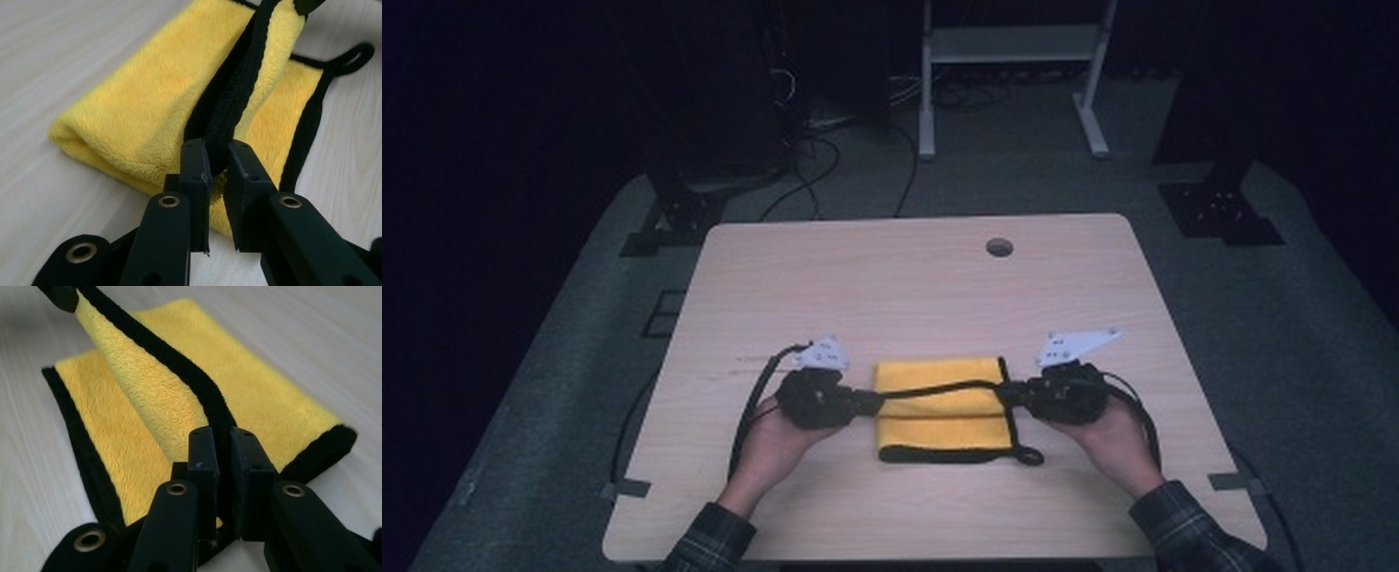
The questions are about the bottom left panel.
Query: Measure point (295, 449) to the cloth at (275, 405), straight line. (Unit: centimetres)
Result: Approx. 3.8 centimetres.
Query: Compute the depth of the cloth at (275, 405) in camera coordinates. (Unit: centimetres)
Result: Approx. 18.6 centimetres.
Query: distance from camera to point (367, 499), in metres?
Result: Approx. 0.150 metres.
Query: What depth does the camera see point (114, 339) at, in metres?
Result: Approx. 0.141 metres.
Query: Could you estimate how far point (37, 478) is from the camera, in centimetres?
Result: Approx. 18.0 centimetres.
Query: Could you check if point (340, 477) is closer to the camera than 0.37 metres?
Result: Yes.
